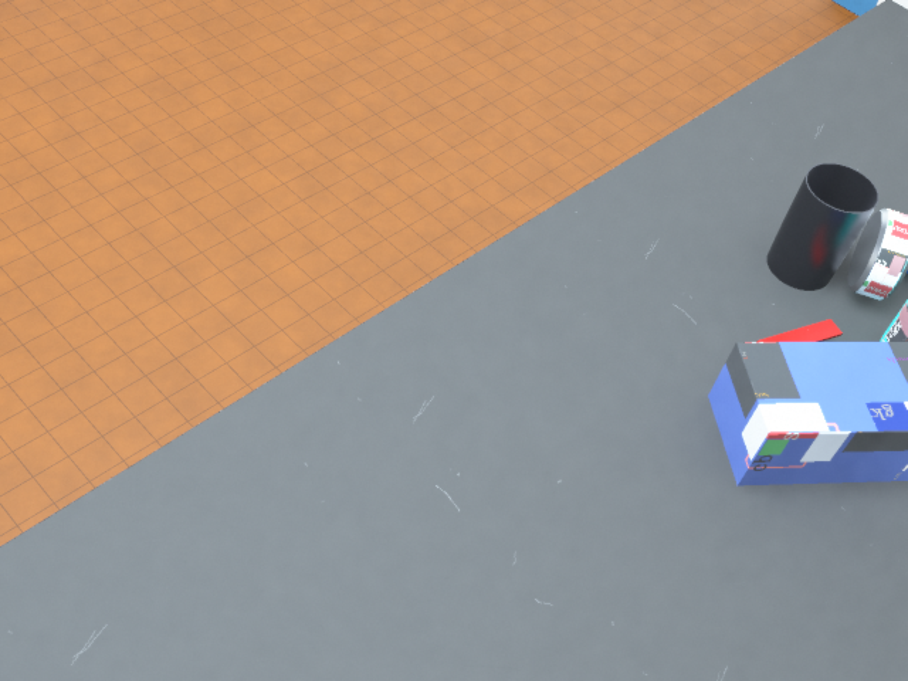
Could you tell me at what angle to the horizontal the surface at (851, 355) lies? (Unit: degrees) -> 0°
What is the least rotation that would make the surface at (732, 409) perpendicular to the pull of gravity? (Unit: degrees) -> 90°
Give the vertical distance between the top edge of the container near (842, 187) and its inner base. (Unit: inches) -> 4.0 in
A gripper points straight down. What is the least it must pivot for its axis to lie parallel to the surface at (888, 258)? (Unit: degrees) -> 36°
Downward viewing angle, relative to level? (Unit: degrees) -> 50°
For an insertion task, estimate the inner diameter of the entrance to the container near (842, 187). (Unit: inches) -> 2.6 in
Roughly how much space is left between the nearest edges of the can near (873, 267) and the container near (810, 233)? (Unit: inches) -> 0.5 in
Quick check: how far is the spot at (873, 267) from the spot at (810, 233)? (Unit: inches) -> 2.6 in
